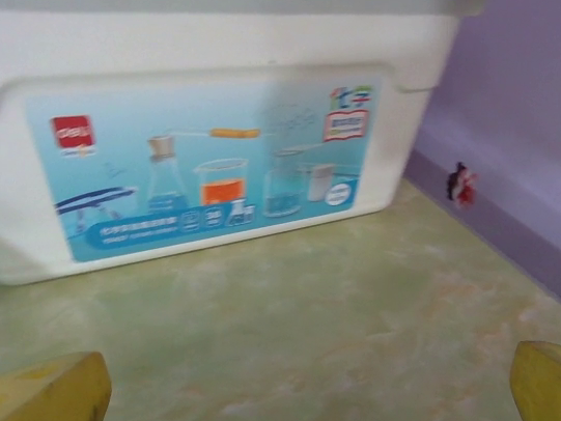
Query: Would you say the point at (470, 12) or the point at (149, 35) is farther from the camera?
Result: The point at (470, 12).
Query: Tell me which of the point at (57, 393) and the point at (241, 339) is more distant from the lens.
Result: The point at (241, 339).
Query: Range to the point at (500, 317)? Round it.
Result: 23 centimetres.
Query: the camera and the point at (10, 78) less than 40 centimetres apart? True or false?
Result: True.
